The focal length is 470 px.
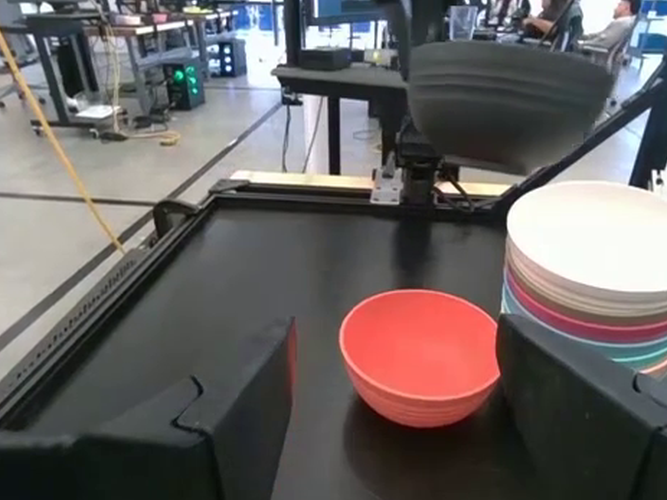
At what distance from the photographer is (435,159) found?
0.772m

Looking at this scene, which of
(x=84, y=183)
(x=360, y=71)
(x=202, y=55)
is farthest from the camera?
(x=202, y=55)

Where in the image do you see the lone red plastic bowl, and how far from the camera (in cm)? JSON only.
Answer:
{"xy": [419, 358], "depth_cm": 46.4}

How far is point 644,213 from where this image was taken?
1.190 feet

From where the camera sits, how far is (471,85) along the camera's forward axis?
288 mm

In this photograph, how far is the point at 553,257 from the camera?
13.47 inches

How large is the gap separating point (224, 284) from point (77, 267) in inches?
77.42

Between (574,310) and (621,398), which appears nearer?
(621,398)

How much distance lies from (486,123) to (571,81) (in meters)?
0.054

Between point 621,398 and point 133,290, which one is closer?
point 621,398

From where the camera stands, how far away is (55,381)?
48.7 cm

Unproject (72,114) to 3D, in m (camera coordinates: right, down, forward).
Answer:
(-2.399, -1.248, 4.412)

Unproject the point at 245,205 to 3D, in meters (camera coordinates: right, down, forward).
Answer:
(-0.158, -0.081, 0.855)

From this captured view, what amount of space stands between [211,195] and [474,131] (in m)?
0.650

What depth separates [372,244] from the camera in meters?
0.725

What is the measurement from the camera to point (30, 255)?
7.824 ft

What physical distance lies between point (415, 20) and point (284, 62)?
43.76 inches

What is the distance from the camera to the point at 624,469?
62mm
